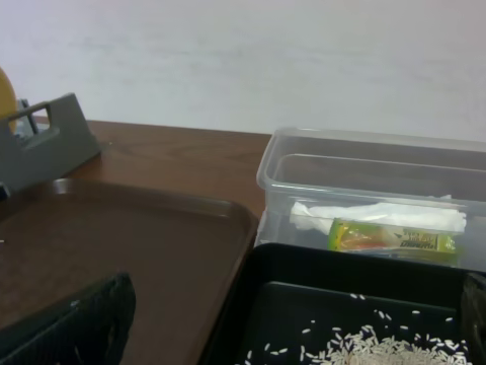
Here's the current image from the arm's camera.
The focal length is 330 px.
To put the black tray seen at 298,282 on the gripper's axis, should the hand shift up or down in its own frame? It's down in the gripper's frame.
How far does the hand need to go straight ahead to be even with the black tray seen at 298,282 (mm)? 172 mm along the approach axis.
